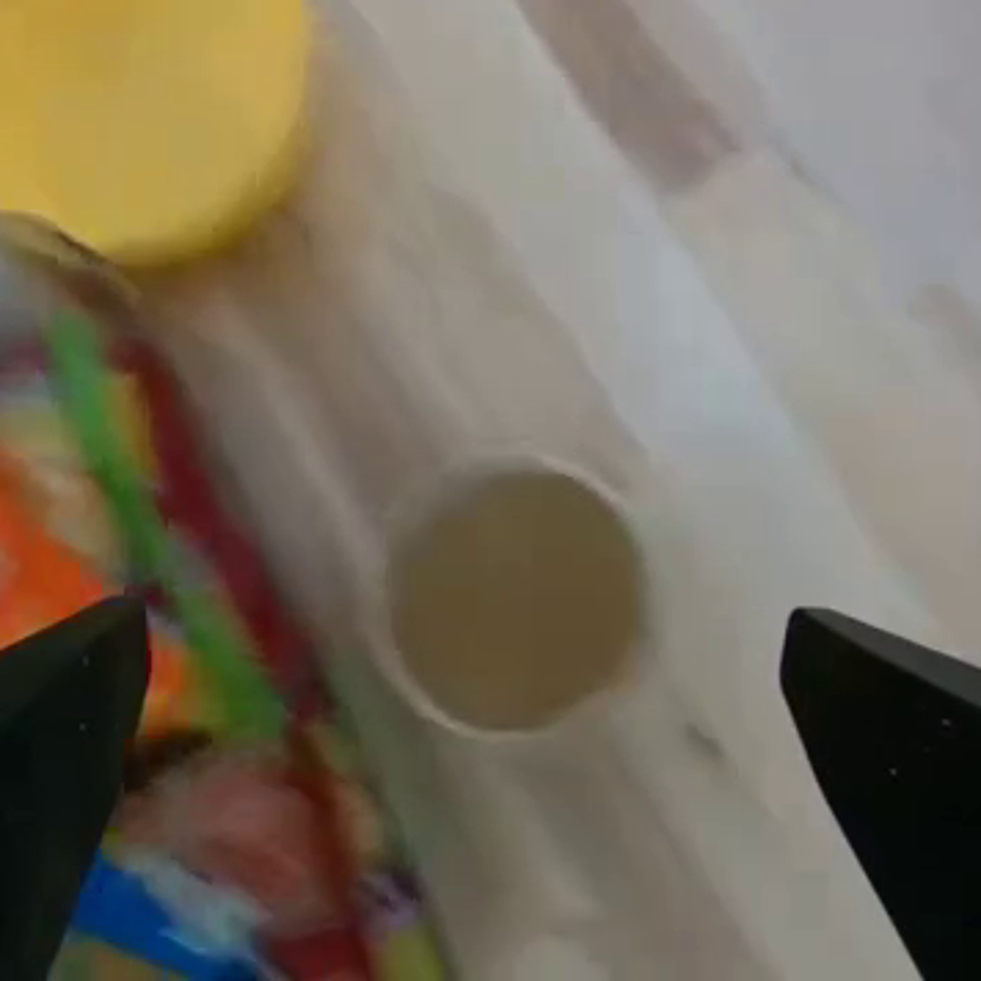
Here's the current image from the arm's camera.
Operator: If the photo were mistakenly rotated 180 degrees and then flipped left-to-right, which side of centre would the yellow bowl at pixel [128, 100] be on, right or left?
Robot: left
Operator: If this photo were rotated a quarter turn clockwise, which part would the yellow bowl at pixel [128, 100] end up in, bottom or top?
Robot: top
